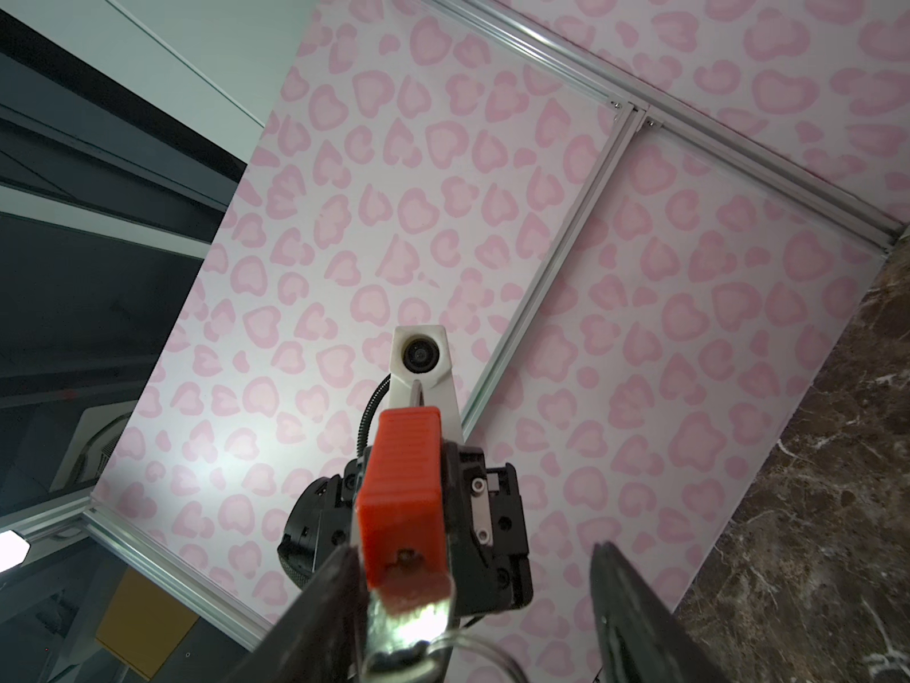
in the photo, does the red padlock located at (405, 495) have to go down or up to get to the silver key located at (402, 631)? down
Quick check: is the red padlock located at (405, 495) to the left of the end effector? yes
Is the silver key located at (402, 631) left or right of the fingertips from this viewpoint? left
